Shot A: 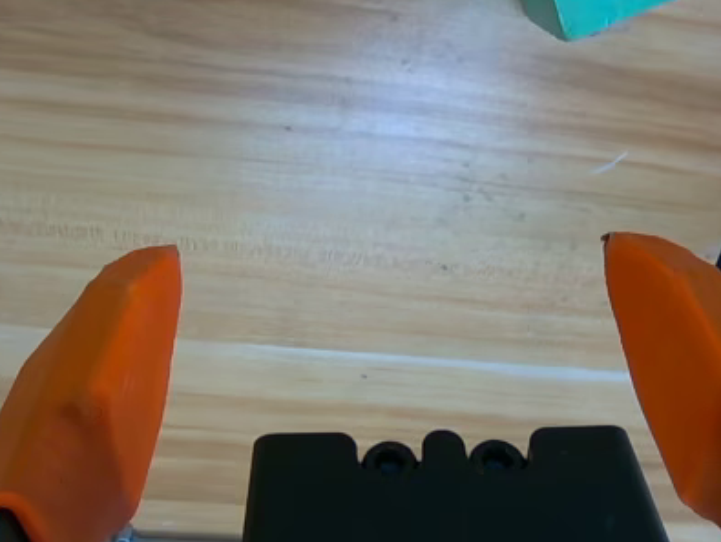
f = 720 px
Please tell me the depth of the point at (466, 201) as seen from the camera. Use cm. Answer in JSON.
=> {"result_cm": 27.5}
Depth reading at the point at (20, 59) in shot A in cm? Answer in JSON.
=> {"result_cm": 23.3}
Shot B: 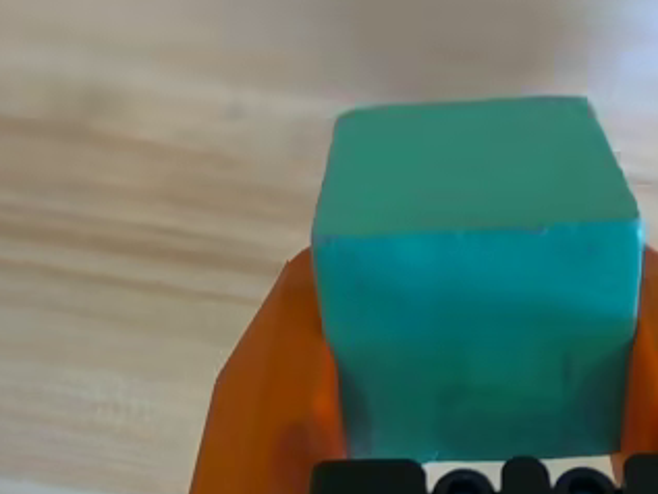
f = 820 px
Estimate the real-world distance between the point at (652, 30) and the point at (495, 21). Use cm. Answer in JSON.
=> {"result_cm": 3.2}
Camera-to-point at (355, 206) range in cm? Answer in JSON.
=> {"result_cm": 11.1}
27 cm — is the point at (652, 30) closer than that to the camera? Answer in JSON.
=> {"result": true}
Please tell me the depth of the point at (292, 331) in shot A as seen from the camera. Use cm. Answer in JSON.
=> {"result_cm": 29.7}
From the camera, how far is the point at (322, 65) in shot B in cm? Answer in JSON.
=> {"result_cm": 17.9}
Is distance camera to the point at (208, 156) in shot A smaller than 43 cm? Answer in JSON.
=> {"result": true}
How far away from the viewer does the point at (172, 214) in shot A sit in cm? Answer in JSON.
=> {"result_cm": 26.6}
